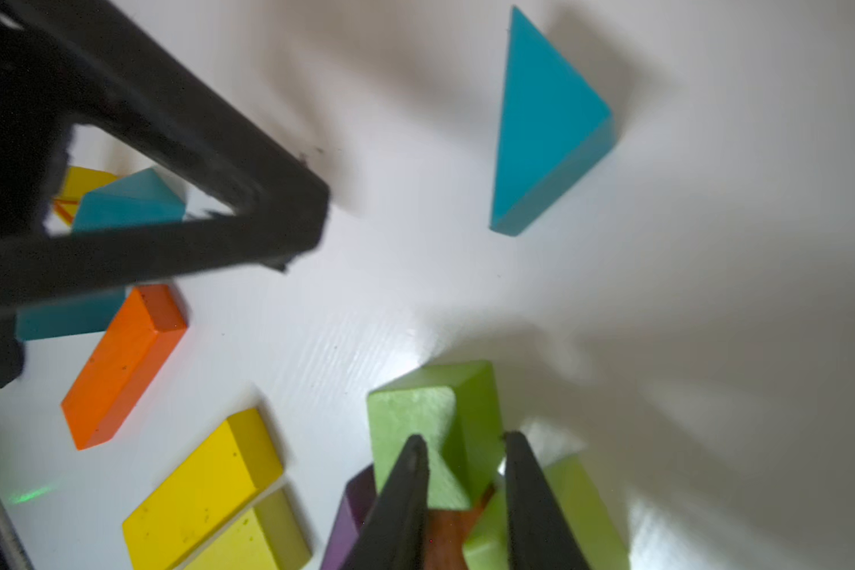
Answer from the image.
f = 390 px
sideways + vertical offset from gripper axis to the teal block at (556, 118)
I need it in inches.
It's 1.0 inches right and 2.7 inches up in the gripper's frame.
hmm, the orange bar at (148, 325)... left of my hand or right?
It's left for the orange bar at (148, 325).
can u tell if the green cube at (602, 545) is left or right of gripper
From what I can see, right.
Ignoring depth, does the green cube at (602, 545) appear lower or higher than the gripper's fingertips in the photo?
The green cube at (602, 545) is lower in the photo.
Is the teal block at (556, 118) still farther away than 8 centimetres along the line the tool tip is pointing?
no
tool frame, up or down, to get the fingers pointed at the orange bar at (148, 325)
For pointing at the orange bar at (148, 325), the required vertical shift in the gripper's frame is down.
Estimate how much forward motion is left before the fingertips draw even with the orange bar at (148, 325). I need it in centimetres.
It's 7.7 centimetres.
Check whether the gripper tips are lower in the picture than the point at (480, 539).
No.
